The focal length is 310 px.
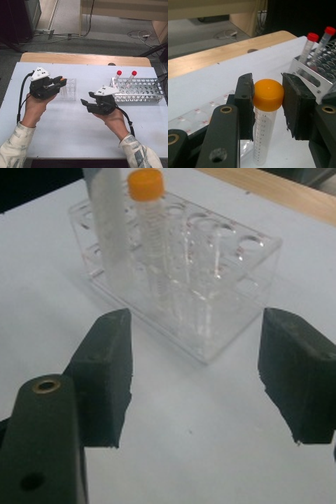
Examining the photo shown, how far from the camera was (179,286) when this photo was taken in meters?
0.20

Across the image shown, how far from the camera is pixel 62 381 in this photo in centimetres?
7.4

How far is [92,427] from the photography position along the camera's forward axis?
80 millimetres

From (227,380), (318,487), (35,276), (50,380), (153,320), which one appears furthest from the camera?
(35,276)

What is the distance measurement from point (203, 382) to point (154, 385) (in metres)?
0.04

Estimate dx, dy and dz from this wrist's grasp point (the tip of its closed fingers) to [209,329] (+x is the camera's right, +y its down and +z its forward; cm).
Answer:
(1.8, -1.1, 10.6)

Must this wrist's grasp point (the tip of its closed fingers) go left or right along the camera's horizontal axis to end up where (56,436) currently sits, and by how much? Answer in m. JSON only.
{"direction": "left", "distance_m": 0.032}

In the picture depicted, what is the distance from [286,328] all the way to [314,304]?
0.679 feet

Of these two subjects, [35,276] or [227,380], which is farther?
[35,276]

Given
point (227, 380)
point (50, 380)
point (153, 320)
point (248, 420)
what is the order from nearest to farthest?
point (50, 380) < point (248, 420) < point (227, 380) < point (153, 320)

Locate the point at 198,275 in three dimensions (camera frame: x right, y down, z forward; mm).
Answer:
(20, -40, 198)

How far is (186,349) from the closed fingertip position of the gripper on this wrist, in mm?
136

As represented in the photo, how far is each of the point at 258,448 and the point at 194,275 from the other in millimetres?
120

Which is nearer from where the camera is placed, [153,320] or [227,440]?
[227,440]

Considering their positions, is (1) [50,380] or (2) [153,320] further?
(2) [153,320]

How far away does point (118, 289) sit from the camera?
0.929ft

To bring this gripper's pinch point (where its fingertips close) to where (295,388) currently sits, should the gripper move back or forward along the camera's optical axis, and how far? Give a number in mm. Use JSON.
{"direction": "back", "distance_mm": 31}

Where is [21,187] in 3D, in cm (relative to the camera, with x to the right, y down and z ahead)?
(-23.1, -23.6, 48.4)

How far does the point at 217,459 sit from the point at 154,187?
16.9 centimetres

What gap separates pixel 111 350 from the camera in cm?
8.1

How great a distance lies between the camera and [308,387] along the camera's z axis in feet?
0.25

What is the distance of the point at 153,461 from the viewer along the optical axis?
19.4 cm

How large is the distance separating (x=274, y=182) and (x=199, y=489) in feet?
1.45

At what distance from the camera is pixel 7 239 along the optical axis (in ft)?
1.17

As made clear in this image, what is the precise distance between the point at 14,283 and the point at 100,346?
270mm

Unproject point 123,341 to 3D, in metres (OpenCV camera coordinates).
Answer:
(-0.013, 0.002, 0.093)

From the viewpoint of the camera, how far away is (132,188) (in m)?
0.17
